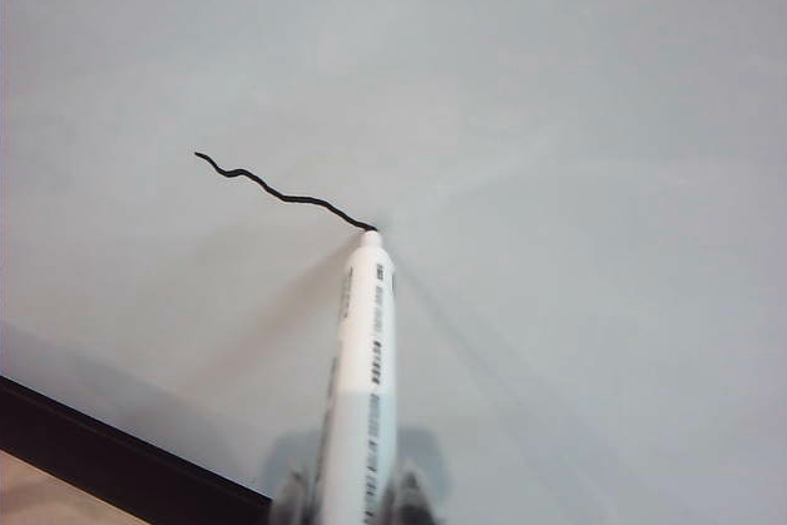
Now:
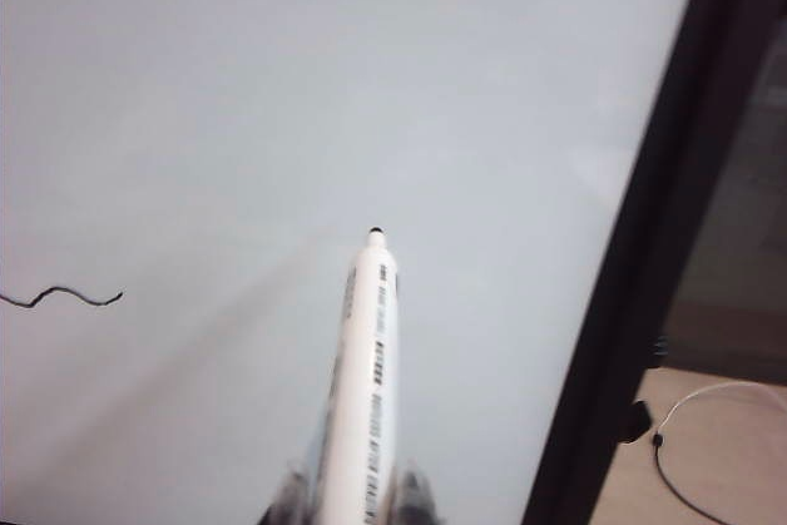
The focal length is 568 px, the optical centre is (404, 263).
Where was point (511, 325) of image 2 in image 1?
out of view
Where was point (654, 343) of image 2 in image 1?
out of view
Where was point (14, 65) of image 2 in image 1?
out of view
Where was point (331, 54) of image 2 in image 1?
out of view
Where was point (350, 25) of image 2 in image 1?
out of view
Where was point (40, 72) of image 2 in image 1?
out of view
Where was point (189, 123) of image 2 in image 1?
out of view
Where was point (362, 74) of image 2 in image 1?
out of view
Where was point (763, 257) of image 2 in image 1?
out of view
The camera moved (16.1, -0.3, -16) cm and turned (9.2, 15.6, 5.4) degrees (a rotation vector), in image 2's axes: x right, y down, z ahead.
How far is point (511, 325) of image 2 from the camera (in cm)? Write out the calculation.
In image 1: out of view, so can't triangulate
Estimated depth ≈ 32.5 cm
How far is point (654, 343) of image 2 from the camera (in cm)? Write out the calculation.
In image 1: out of view, so can't triangulate
Estimated depth ≈ 30.5 cm
